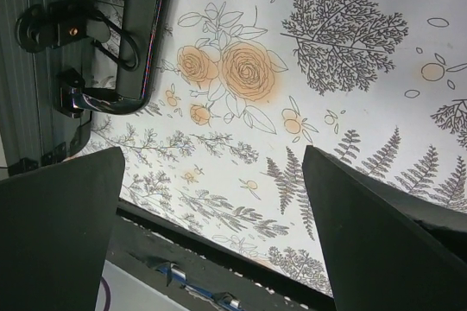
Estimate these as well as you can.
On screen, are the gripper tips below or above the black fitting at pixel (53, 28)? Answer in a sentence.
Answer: The gripper tips appear below the black fitting at pixel (53, 28) in the image.
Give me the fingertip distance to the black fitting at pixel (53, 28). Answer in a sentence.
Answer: It's 14.0 centimeters.
